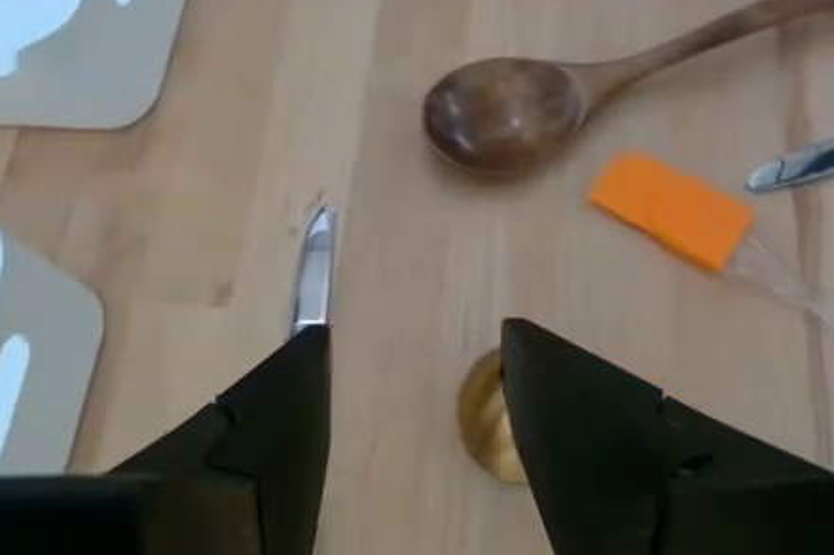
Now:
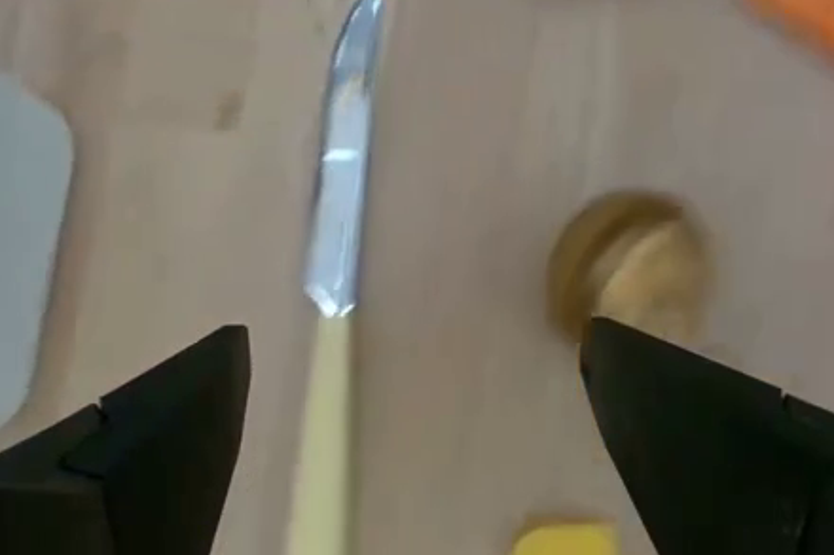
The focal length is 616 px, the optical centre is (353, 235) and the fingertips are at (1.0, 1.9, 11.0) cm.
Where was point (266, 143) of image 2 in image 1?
[250, 316]
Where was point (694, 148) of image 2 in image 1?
[566, 312]
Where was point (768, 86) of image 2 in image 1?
[613, 266]
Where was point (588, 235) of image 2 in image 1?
[483, 378]
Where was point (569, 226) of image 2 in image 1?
[470, 372]
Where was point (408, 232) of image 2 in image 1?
[358, 381]
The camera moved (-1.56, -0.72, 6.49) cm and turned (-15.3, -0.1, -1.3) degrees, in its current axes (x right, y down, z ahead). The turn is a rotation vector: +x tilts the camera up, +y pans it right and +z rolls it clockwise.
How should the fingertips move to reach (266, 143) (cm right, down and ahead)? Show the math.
Same point in image 1: (250, 316)
Lens distortion: small
Corrected for the turn = (250, 316) rotated by (15.3, 0.1, 1.3) degrees = (251, 148)
Parallax in x = 251 - 266 = -15 px
Pixels from centre = 251 - 353 = -102 px
Depth = (focal length * move right - pixels from centre * move ahead) / parallax = (616 * (-1.56) - (-102) * 6.49) / (-15) = (-960.96 - (-661.98)) / (-15) = -298.98 / (-15) = 19.9 cm
Right of the camera = (x - centre x) * depth / focal length = (266 - 353) * 19.9 / 616 = -2.8 cm
Down from the camera = (y - centre y) * depth / focal length = (143 - 235) * 19.9 / 616 = -3.0 cm
Offset = (right, down, depth) - fingertips = (-2.8, -3.0, 19.9) - (1.0, 1.9, 11.0) = (-3.8, -4.9, 8.9) cm
Is that point where the fingertips would close? no
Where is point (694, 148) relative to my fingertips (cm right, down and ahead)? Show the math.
Same point in image 1: (566, 312)
Lens distortion: small
Corrected for the turn = (566, 312) rotated by (15.3, 0.1, 1.3) degrees = (568, 151)
Parallax in x = 568 - 694 = -126 px
Pixels from centre = 568 - 353 = 215 px
Depth = (focal length * move right - pixels from centre * move ahead) / parallax = (616 * (-1.56) - 215 * 6.49) / (-126) = (-960.96 - 1395.35) / (-126) = -2356.31 / (-126) = 18.7 cm
Right of the camera ≈ 10.5 cm
Down from the camera ≈ -2.7 cm
Offset = (right, down, depth) - fingertips = (10.5, -2.7, 18.7) - (1.0, 1.9, 11.0) = (9.5, -4.6, 7.7) cm
Is that point where the fingertips would close? no
